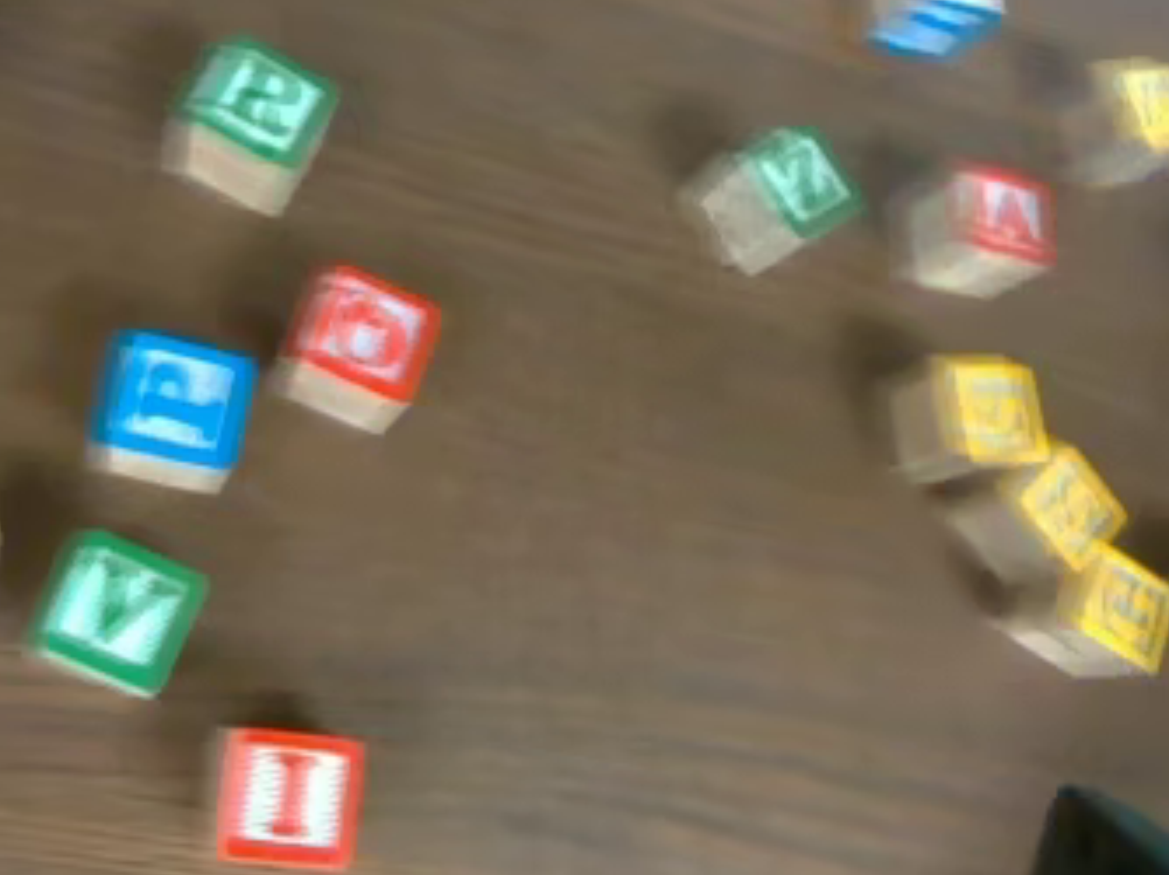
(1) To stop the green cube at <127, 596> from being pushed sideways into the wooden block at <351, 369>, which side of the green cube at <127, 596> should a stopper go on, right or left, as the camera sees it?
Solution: right
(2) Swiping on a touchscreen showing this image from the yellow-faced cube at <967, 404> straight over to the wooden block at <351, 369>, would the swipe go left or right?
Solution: left
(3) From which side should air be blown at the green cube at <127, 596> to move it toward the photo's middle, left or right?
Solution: left
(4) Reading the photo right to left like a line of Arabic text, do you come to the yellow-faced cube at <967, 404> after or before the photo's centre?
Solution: before
